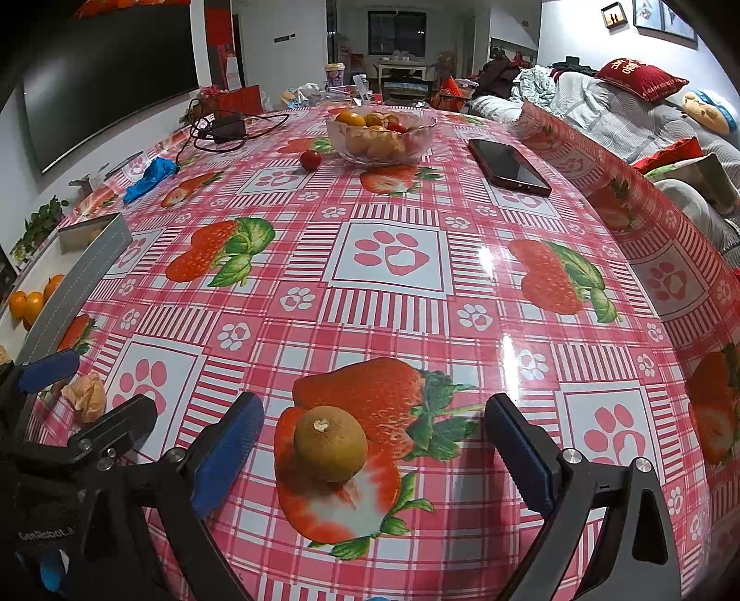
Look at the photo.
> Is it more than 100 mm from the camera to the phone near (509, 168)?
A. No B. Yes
B
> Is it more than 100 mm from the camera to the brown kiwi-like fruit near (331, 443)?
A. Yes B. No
B
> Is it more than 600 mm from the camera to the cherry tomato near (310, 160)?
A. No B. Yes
A
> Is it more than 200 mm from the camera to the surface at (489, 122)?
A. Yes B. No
A
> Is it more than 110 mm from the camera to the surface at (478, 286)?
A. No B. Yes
B
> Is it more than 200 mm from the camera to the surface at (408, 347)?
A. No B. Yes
A
